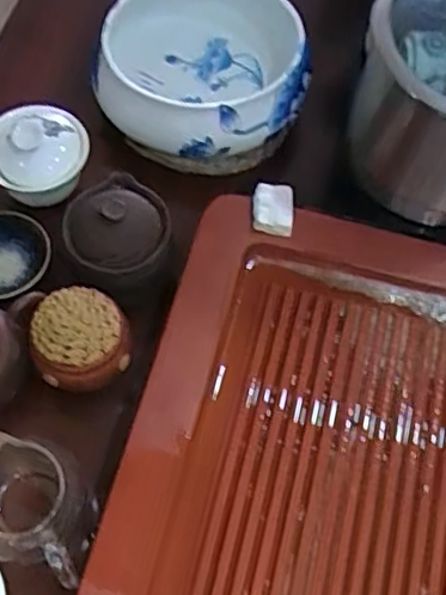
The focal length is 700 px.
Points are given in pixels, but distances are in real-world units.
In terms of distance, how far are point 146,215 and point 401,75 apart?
0.21 m

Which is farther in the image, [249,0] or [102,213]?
[249,0]

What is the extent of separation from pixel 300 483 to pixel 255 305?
0.481 feet

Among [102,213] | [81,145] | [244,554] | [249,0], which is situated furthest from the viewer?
[249,0]

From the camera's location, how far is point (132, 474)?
0.50m

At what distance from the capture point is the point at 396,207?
24.10 inches

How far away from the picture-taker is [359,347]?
1.835 ft

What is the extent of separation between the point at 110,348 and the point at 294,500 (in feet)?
0.56

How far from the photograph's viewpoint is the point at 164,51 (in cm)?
68.1

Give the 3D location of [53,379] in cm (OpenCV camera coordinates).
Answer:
(-12.7, 6.1, 52.1)

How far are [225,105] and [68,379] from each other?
0.887 feet

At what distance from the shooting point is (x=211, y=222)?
0.59 metres

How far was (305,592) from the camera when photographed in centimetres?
47.2

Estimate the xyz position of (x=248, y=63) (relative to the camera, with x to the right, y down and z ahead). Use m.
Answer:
(0.024, -0.226, 0.686)

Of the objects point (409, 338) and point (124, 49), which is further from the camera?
point (124, 49)

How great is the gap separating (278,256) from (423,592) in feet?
0.90

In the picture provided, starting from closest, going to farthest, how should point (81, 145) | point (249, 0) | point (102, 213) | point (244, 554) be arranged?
point (244, 554), point (102, 213), point (81, 145), point (249, 0)

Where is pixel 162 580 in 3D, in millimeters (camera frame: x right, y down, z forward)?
(-40, 186, 460)

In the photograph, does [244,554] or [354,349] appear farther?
[354,349]

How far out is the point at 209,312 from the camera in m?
0.56

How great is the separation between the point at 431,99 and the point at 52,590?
1.688 ft

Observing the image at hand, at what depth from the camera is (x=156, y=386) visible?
0.53 metres

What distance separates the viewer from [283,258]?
59.1 centimetres
